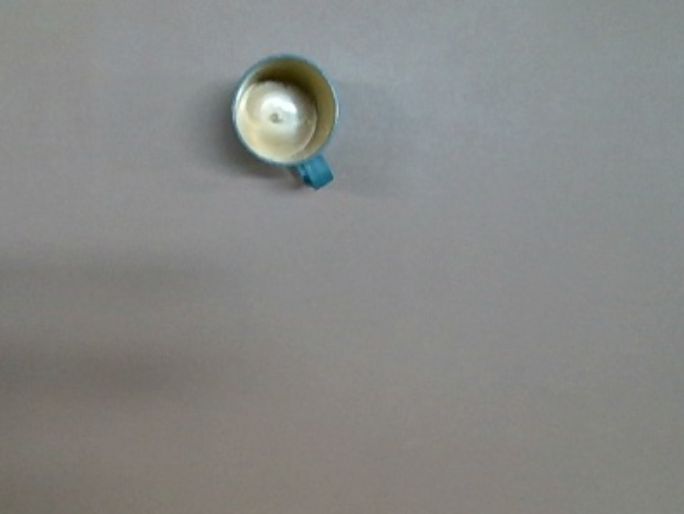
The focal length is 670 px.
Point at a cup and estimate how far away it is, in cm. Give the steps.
Pixel: (285, 101)
Edges: (280, 166), (290, 57)
Apparent span = √((290 - 280)² + (166 - 57)²) = 109 px
True span ≈ 8.9 cm
Depth = focal length · true span / apparent span = 670 · 8.9 / 109 = 54.7 cm
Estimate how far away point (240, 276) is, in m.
0.626
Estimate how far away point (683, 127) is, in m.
0.607
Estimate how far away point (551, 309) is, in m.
0.637
